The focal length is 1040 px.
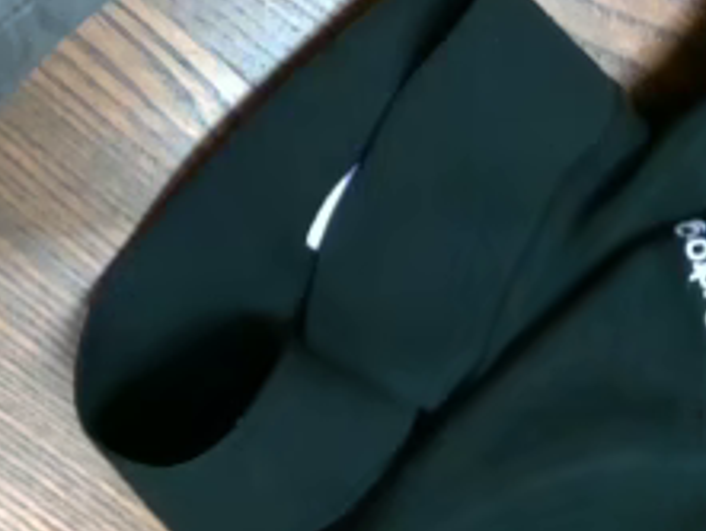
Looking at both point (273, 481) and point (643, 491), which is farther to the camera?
point (643, 491)

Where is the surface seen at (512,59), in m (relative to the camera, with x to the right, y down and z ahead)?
(0.043, -0.057, 0.287)

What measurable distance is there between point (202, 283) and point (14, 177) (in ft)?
0.199

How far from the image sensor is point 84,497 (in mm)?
315

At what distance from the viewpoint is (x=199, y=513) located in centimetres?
28.3

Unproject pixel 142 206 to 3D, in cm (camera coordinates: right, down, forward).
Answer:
(-6.1, -1.7, 29.5)

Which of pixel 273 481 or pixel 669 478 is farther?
pixel 669 478

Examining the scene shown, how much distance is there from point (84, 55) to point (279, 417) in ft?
0.367

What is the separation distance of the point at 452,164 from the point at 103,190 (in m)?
0.099

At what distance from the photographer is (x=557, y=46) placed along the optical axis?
288mm

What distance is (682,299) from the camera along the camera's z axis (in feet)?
1.064

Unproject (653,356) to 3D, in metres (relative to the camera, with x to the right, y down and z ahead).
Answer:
(0.089, 0.026, 0.325)

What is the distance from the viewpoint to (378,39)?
0.934 feet

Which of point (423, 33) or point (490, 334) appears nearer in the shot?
point (423, 33)

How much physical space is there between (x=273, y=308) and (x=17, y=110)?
0.091 m

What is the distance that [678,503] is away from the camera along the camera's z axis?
1.116 ft

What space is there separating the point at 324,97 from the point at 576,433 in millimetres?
127

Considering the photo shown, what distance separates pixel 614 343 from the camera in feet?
1.060

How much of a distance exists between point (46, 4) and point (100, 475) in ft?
0.505

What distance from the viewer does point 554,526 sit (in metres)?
0.329

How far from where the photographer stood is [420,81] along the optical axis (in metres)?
0.286
